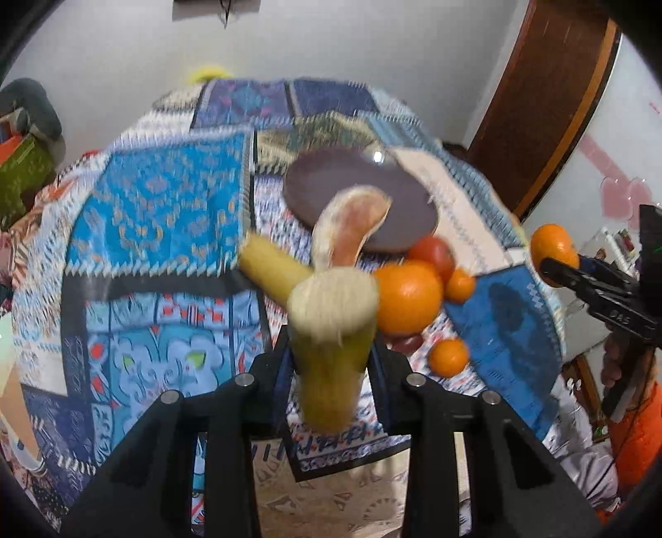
**Question:** Which sits further from the lens, the spot at column 284, row 56 or the spot at column 376, row 366?
**Answer:** The spot at column 284, row 56.

**Question:** Not the pixel distance, the real one: how far is the spot at column 494, row 132 from the spot at column 320, row 382?
**Answer:** 233.6cm.

**Question:** Measure the spot at column 420, row 85 to the spot at column 284, row 56, straight line.
**Answer:** 95.1cm.

**Question:** What distance is the spot at column 351, row 111 from the camera at?
**Answer:** 48.7cm.

**Question:** In this picture, how far from the camera is the spot at column 494, row 132?
**Answer:** 159.0cm.

**Question:** What's the camera's distance to the spot at column 273, row 269?
**Answer:** 19.5cm.

